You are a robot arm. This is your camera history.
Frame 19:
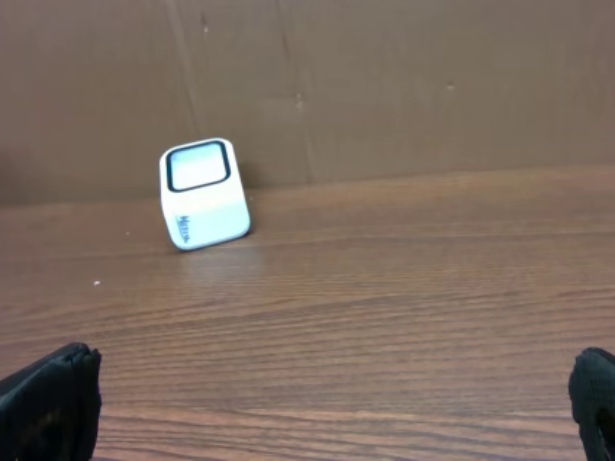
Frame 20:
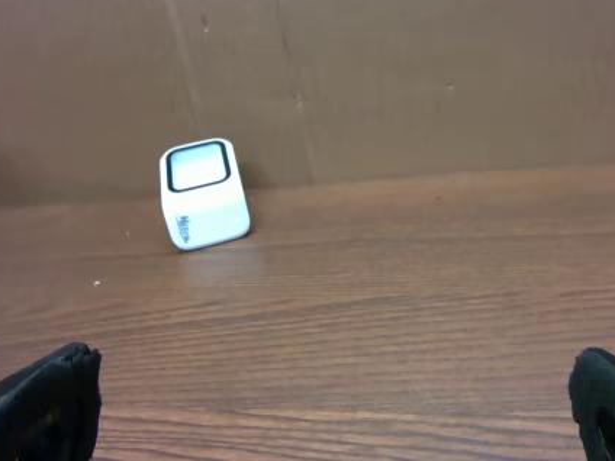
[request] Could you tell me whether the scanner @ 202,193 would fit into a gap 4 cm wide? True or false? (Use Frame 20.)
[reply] False.
